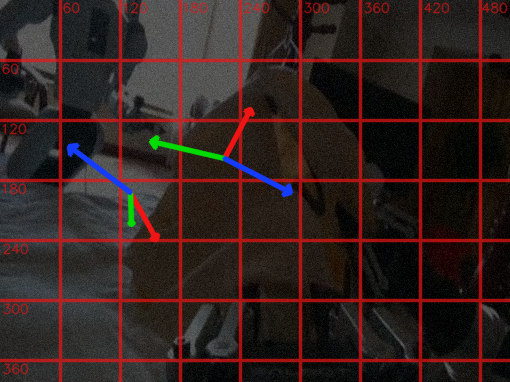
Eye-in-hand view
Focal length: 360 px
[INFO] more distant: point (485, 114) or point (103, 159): Point (485, 114)
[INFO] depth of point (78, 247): 1.10 m
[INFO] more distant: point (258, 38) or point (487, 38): Point (258, 38)
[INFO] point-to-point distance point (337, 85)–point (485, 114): 2.09 m
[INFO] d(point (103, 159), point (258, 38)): 2.50 m
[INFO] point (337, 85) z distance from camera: 4.44 m
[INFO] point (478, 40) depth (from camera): 4.26 m
